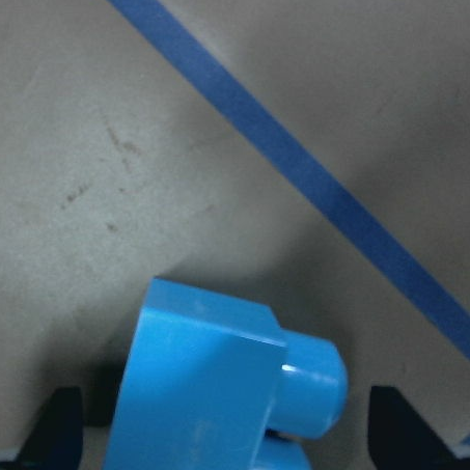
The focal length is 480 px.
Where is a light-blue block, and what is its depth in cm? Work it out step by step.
Location: (217, 376)
Edges: (124, 372), (333, 423)
Size in pixels = sqrt((333 - 124)^2 + (423 - 372)^2) = 215 px
Physical size ≈ 5.6 cm
Depth = focal length * physical size / size in pixels = 480 * 5.6 / 215 = 12.5 cm
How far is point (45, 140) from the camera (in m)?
0.141
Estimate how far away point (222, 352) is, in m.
0.118
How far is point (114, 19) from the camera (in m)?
0.136
